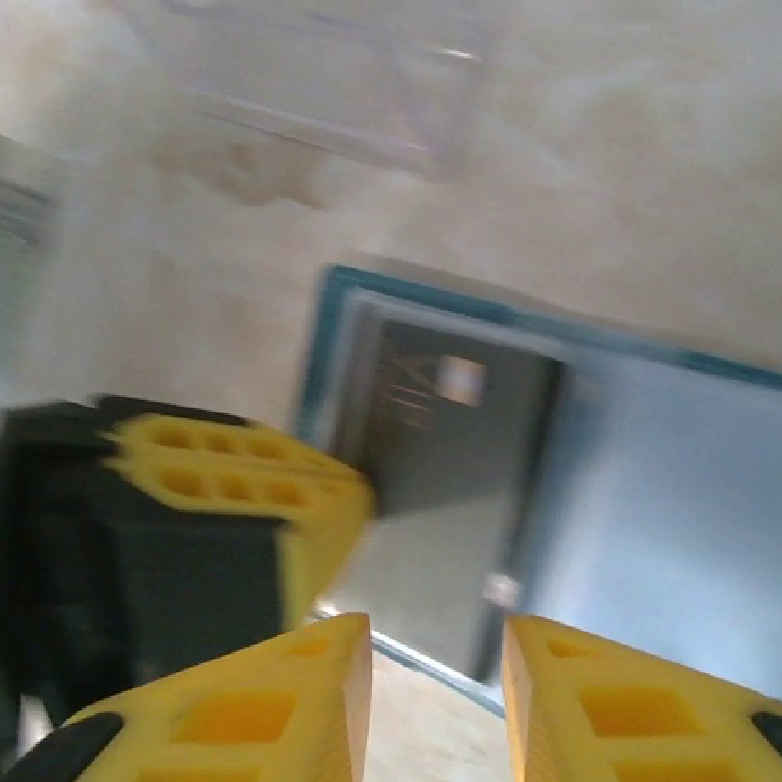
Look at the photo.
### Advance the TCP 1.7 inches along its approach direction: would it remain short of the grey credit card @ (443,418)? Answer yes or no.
Yes.

